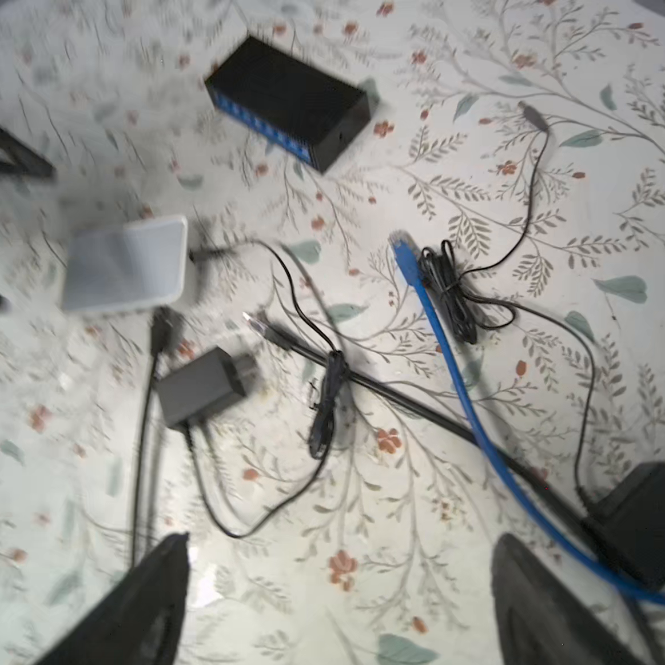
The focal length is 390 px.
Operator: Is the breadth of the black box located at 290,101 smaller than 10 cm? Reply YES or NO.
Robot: YES
